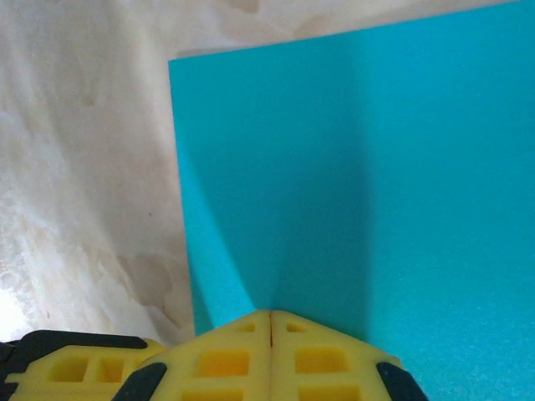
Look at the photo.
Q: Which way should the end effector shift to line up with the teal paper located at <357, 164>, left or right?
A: Right
